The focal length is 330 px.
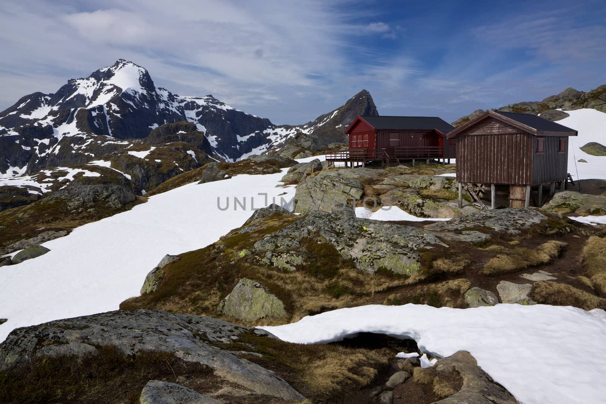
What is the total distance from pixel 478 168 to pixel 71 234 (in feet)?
157

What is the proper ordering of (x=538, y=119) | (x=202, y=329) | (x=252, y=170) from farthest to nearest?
(x=252, y=170) > (x=538, y=119) > (x=202, y=329)

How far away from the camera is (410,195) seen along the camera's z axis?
35219 millimetres

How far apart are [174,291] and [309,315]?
1001 centimetres

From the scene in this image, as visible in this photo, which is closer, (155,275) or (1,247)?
(155,275)

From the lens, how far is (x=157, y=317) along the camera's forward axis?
10.8 meters

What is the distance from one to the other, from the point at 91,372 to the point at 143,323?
2425mm

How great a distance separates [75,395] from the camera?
6902 millimetres

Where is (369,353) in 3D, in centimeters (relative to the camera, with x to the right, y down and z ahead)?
(242, 549, 1187)

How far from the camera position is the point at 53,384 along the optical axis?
7.00 metres

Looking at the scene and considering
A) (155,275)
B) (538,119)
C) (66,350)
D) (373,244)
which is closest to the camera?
(66,350)

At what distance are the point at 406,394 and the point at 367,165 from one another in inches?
2003

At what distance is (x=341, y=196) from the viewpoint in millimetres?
38906

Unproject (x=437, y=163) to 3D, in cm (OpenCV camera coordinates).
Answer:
(2449, -705, 5988)

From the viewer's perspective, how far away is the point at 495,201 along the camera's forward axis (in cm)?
3412

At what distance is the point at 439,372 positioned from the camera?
9.78 metres

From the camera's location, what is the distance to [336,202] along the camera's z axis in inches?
1518

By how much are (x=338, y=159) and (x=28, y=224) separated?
47.4m

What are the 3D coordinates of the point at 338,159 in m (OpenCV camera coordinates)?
(6.43, -7.69, 59.00)

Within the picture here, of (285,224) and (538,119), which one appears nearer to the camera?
(285,224)

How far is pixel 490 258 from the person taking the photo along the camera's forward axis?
1802 centimetres

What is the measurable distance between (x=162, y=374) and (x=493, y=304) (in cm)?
1320

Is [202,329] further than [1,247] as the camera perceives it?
No
